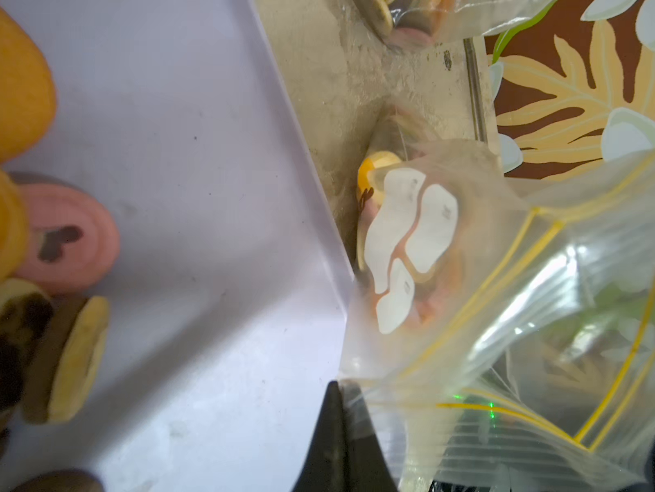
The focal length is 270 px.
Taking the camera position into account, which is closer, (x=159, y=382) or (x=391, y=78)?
(x=159, y=382)

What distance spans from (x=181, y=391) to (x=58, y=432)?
0.112ft

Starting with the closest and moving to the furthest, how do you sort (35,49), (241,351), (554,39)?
(35,49) → (241,351) → (554,39)

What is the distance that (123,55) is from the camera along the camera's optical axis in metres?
0.10

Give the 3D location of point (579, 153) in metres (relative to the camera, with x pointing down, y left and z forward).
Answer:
(-0.129, -0.376, 0.387)

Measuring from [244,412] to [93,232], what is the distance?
92 mm

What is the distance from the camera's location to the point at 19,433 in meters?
0.09

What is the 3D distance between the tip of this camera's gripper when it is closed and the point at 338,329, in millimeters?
73

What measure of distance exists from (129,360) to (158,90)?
0.09m

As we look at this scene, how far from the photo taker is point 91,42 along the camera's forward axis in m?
0.10

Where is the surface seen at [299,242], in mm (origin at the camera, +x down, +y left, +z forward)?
(-2, 15, 150)

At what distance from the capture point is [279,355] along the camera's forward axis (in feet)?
0.47

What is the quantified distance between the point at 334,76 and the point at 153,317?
157 mm

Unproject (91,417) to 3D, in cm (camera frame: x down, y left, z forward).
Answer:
(5.3, 7.7, 9.5)

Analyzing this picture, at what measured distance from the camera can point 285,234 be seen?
0.14 metres

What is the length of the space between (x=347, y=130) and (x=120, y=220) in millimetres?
133

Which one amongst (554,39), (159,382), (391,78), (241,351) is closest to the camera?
(159,382)

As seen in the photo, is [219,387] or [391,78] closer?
[219,387]

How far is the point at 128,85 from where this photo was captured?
101 millimetres

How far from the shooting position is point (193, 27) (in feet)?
0.38

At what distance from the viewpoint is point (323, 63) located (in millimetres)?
166

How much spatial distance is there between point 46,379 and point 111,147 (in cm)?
6.9

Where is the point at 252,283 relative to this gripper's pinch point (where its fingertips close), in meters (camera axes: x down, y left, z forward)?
(-0.033, 0.040, 0.037)

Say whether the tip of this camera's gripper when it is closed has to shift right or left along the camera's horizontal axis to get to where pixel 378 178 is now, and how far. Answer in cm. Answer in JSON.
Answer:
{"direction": "right", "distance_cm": 2.5}

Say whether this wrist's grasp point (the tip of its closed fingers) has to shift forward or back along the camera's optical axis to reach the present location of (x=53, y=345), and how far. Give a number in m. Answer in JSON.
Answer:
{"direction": "back", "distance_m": 0.026}

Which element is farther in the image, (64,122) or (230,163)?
(230,163)

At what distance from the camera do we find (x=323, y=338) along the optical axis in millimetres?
161
